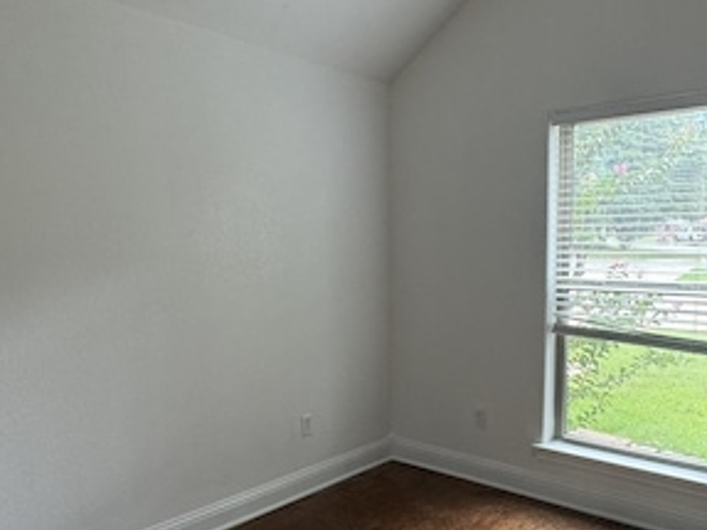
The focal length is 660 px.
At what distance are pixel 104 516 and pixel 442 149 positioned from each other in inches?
98.9

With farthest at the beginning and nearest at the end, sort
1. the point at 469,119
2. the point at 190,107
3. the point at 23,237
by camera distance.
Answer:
the point at 469,119, the point at 190,107, the point at 23,237

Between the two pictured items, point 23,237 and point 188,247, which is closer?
point 23,237

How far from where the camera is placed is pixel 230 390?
10.5 ft

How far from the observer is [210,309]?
3110 millimetres

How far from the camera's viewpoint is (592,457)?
10.5 feet

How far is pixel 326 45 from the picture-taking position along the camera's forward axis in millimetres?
3438

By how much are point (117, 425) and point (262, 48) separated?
188cm

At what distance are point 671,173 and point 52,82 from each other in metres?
2.62

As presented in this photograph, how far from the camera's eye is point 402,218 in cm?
395

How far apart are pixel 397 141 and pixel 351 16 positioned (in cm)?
86

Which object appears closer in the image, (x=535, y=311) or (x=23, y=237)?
(x=23, y=237)

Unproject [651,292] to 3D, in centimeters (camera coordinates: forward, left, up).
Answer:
(304, -142, -13)

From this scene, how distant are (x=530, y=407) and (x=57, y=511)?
229cm

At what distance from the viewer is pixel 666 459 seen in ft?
9.97

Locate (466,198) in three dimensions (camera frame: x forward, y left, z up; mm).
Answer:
(3655, -640, 360)

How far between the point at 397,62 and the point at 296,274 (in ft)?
4.50

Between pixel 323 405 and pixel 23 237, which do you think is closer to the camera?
pixel 23 237

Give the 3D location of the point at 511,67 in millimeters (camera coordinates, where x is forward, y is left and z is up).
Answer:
(3435, -828, 1012)

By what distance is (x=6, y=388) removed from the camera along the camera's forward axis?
96.2 inches

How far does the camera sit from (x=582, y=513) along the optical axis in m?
3.18

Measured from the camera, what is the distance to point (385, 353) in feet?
13.2

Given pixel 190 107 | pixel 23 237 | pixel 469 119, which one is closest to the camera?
pixel 23 237
